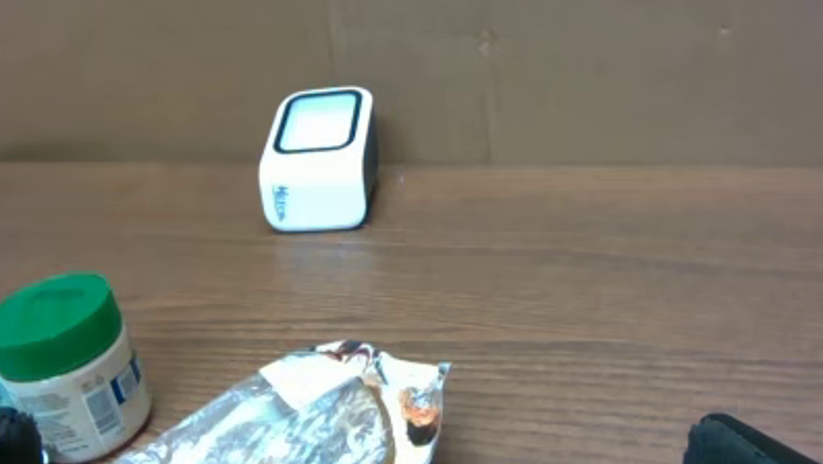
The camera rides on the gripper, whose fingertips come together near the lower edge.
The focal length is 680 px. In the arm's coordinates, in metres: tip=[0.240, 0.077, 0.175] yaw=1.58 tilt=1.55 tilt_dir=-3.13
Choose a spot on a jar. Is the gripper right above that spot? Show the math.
Jar: pixel (55, 333)
Going straight down, the gripper lands: below the picture
Gap right in the picture ~ -0.170 m
Gap up in the picture ~ 0.196 m
Picture right, in the arm's axes = (cos(yaw), sin(yaw)) = (cos(1.58), sin(1.58)) = (-0.009, 1.000)
Picture up, in the arm's axes = (-sin(yaw), cos(yaw)) = (-1.000, -0.009)
Move = gap right * picture right + gap up * picture up = -0.170 * (-0.009, 1.000) + 0.196 * (-1.000, -0.009) = (-0.194, -0.172) m
New position = tip + move = (0.240, 0.077) + (-0.194, -0.172) = (0.046, -0.095) m
Length of the move = sqrt((-0.194)**2 + (-0.172)**2) = 0.259 m
Lined up (within 0.02 m)? 0.259 >= 0.02, so no
